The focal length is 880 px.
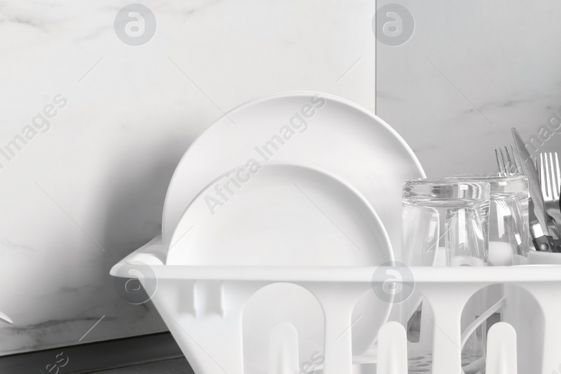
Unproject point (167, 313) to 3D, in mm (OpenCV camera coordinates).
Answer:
(-95, 106, 737)

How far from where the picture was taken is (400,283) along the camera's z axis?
0.71 meters

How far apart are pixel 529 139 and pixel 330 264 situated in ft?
1.30

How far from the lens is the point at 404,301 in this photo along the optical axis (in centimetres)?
79

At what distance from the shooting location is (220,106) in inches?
43.2

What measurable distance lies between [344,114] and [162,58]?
0.23 m

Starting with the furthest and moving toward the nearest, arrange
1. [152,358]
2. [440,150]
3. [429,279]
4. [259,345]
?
1. [440,150]
2. [152,358]
3. [259,345]
4. [429,279]

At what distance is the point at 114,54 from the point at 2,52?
0.14 m

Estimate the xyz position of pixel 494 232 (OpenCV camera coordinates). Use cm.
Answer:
(20, 4, 82)

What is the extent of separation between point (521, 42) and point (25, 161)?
65 centimetres

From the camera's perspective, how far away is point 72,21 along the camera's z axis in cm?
94

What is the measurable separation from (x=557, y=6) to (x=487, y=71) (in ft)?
0.41

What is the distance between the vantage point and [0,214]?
2.91ft

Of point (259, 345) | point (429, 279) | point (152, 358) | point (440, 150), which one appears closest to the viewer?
point (429, 279)

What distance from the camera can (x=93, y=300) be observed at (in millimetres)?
976

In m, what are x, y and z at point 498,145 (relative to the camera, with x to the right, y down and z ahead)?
(0.29, -0.05, 1.17)

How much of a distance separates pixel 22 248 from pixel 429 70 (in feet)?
2.05

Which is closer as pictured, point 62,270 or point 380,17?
point 62,270

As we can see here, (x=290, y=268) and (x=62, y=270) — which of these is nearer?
(x=290, y=268)

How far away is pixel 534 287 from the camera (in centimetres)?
72

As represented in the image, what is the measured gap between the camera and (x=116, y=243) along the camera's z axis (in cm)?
100

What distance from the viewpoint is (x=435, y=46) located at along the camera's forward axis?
4.05ft
